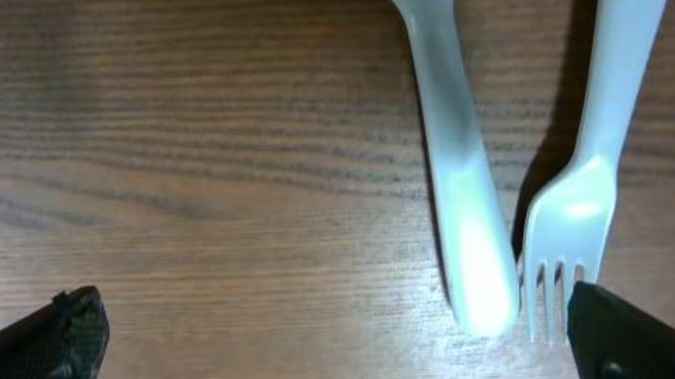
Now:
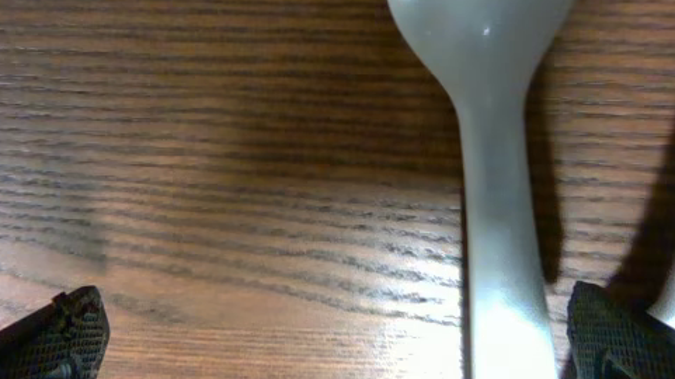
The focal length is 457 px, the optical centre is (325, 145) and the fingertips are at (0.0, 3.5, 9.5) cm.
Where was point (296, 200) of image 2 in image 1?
[289, 103]
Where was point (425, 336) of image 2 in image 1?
[401, 209]
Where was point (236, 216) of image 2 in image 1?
[243, 122]
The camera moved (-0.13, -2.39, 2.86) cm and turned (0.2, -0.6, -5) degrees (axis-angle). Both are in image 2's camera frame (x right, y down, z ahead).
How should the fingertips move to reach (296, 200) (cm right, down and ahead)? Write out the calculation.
Same point in image 1: (289, 103)
Lens distortion: small
Without the rotation = (289, 103) rotated by (-0.2, 0.6, 5) degrees = (298, 102)
Shift in y = 102 − 200 = -98 px
Pixels from centre = 102 − 145 = -43 px
Depth = (focal length × move down − pixels from centre × move ahead) / shift = (457 × (-2.39) − (-43) × 2.86) / (-98) = (-1092.23 − (-122.98)) / (-98) = -969.25 / (-98) = 9.9 cm
Right of the camera = (x − centre x) × depth / focal length = (296 − 325) × 9.9 / 457 = -0.6 cm
Down from the camera = (y − centre y) × depth / focal length = (200 − 145) × 9.9 / 457 = 1.2 cm
From the fingertips = (right, down, depth) − fingertips = (-0.6, 1.2, 9.9) − (0.0, 3.5, 9.5) = (-0.6, -2.3, 0.4) cm
Is that point where the fingertips would close? no
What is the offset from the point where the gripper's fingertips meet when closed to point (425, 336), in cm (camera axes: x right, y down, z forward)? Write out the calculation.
Same point in image 1: (401, 209)
Lens distortion: small
Without the rotation = (401, 209) rotated by (-0.2, 0.6, 5) degrees = (400, 217)
Shift in y = 217 − 336 = -119 px
Pixels from centre = 217 − 145 = 72 px
Depth = (focal length × move down − pixels from centre × move ahead) / shift = (457 × (-2.39) − 72 × 2.86) / (-119) = (-1092.23 − 205.92) / (-119) = -1298.15 / (-119) = 10.9 cm
Right of the camera = (x − centre x) × depth / focal length = (425 − 325) × 10.9 / 457 = 2.4 cm
Down from the camera = (y − centre y) × depth / focal length = (336 − 145) × 10.9 / 457 = 4.6 cm
From the fingertips = (right, down, depth) − fingertips = (2.4, 4.6, 10.9) − (0.0, 3.5, 9.5) = (2.4, 1.1, 1.4) cm
Is that point where the fingertips would close? maybe
